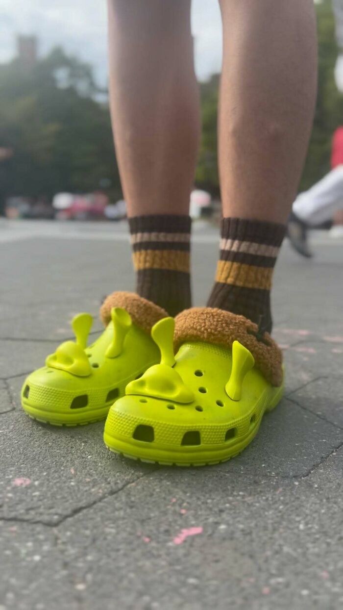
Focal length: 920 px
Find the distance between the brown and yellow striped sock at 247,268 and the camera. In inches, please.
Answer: That's 39.0 inches.
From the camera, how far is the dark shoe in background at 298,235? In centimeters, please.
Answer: It's 291.8 centimeters away.
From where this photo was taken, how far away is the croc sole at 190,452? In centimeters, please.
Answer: 87.3 centimeters.
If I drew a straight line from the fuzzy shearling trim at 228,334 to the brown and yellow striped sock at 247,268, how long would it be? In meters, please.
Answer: Looks like 0.080 meters.
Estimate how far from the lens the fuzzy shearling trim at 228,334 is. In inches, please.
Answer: Somewhere near 37.7 inches.
